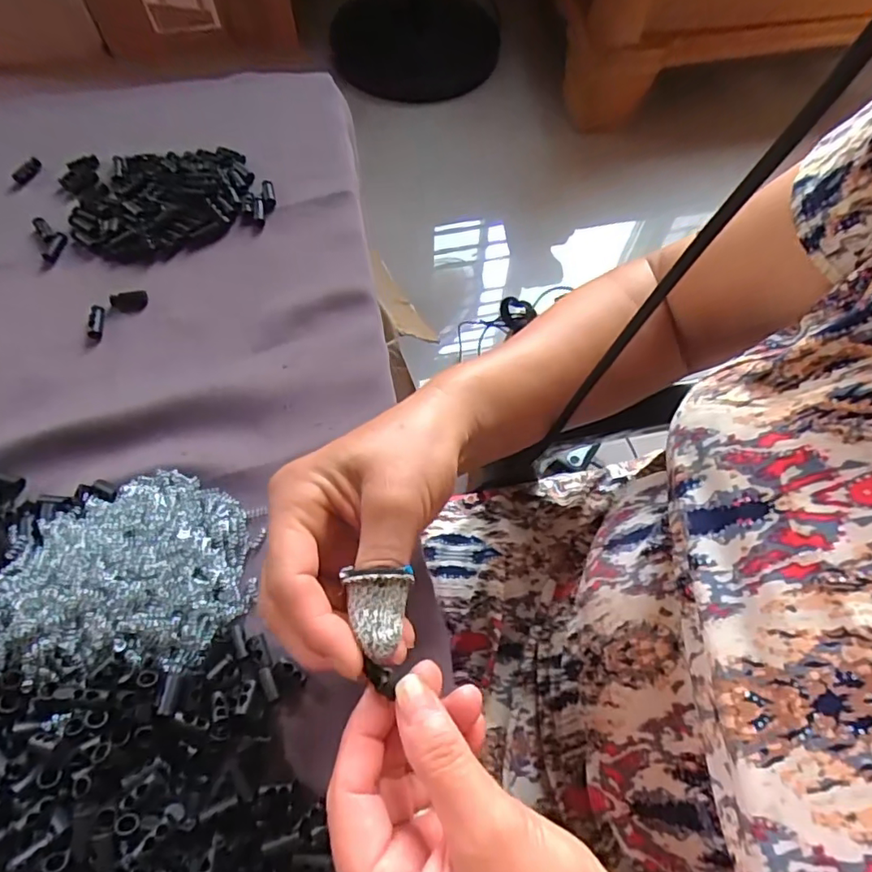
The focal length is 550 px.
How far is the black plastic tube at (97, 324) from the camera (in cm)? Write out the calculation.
Edges: (99, 305), (92, 342)
Physical size ~ 2.7 cm
Size in pixels = sqrt((99 - 92)**2 + (342 - 305)**2) = 38 px
Depth = focal length * physical size / size in pixels = 550 * 2.7 / 38 = 39.1 cm
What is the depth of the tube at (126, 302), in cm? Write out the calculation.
Edges: (109, 305), (148, 300)
Physical size ~ 2.8 cm
Size in pixels = sqrt((148 - 109)**2 + (305 - 300)**2) = 39 px
Depth = focal length * physical size / size in pixels = 550 * 2.8 / 39 = 39.5 cm
